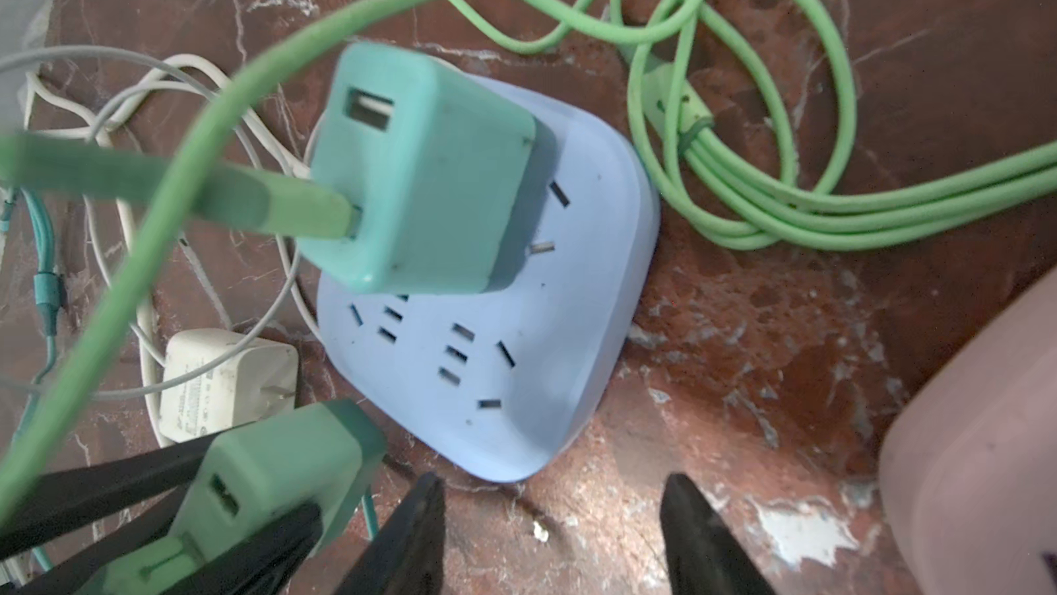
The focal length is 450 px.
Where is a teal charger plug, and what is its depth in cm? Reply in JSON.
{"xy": [438, 157], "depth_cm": 7.7}
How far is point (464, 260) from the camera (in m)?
0.09
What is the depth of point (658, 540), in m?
0.13
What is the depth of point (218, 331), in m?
0.21
